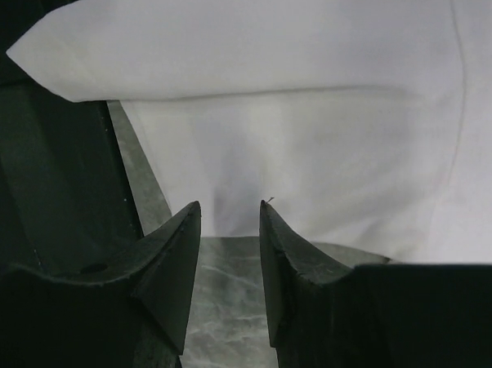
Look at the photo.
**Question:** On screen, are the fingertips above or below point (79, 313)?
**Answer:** The fingertips appear above point (79, 313) in the shot.

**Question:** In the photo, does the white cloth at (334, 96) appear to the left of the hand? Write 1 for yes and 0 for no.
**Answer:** 0

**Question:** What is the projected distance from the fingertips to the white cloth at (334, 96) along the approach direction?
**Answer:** I'd say 0.059 m.

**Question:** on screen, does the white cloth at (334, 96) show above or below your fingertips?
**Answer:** The white cloth at (334, 96) appears above the fingertips in the photo.

